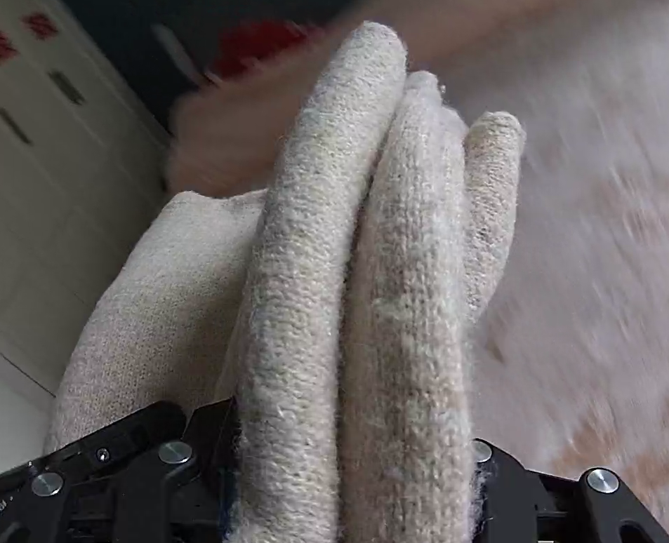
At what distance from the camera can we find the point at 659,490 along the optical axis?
0.215 meters

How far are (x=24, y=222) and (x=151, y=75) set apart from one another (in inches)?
44.29

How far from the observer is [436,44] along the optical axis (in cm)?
98.5

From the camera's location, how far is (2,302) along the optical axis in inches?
44.93

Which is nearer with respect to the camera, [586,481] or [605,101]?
[586,481]

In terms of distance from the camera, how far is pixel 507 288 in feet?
1.441

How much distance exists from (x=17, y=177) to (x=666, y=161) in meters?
1.872

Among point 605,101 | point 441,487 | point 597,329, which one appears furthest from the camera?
point 605,101

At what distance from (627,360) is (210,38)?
2088 mm

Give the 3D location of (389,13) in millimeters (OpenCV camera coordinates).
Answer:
(162, -740, 1096)

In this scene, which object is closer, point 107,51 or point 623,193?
point 623,193

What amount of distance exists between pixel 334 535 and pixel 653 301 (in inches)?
15.13

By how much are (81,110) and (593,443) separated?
2196 mm

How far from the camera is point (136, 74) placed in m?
2.006

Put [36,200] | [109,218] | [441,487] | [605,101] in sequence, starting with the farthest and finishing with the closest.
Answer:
[109,218] > [36,200] > [605,101] > [441,487]

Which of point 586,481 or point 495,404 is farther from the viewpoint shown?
point 495,404

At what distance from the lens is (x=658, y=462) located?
0.230 meters

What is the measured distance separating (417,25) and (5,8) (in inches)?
76.60

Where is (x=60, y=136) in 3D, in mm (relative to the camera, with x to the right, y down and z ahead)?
(-1192, -588, 1572)

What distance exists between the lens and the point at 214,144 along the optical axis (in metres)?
1.170

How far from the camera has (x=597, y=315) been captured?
1.148 feet

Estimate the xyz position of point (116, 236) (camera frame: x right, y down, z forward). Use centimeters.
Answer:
(-94.0, -15.1, 171.8)

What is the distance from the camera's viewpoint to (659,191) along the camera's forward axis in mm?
390
